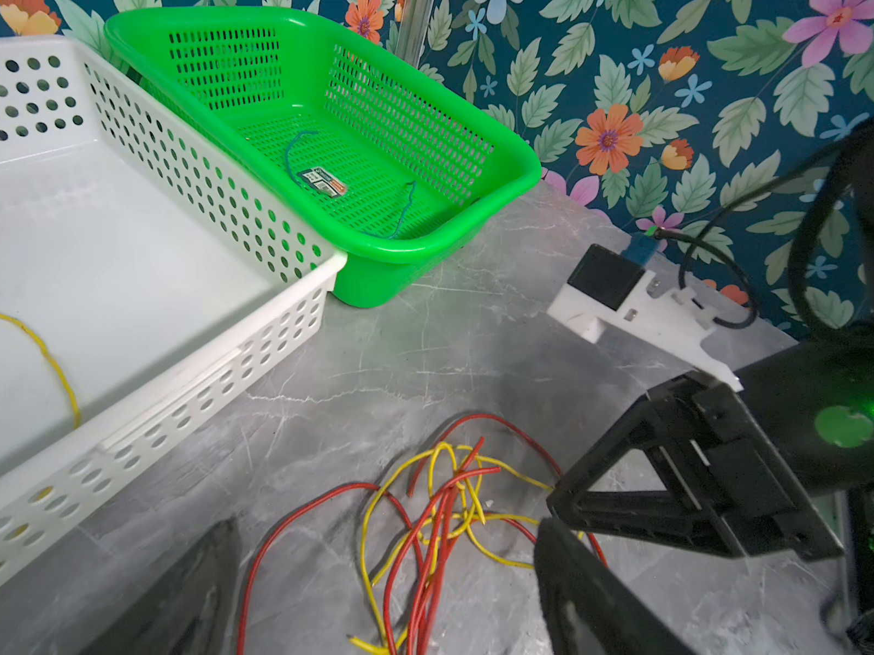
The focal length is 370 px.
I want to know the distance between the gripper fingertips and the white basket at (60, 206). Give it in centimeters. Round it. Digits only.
39

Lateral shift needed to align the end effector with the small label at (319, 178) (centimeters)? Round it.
9 left

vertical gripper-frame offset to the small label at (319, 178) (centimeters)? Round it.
4 up

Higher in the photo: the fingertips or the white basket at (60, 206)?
the white basket at (60, 206)

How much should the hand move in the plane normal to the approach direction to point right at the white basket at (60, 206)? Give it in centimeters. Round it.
29 left / 4 up

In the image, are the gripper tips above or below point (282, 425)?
below

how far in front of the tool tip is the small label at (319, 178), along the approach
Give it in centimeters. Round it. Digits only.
39

